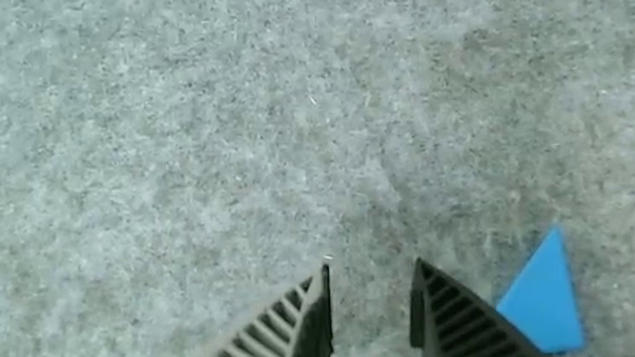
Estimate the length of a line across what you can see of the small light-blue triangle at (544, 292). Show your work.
True span ~ 2.2 cm
Endpoints: (496, 303), (572, 287)
Apparent span = sqrt((572 - 496)**2 + (303 - 287)**2) = 78 px
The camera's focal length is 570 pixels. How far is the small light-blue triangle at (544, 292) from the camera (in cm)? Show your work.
Distance = focal length * true span / apparent span = 570 * 2.2 / 78 = 16.1 cm
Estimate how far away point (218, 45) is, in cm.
20.7
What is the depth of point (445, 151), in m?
0.19
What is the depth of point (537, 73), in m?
0.19
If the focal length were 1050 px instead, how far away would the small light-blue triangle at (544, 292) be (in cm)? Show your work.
Distance = focal length * true span / apparent span = 1050 * 2.2 / 78 = 29.6 cm
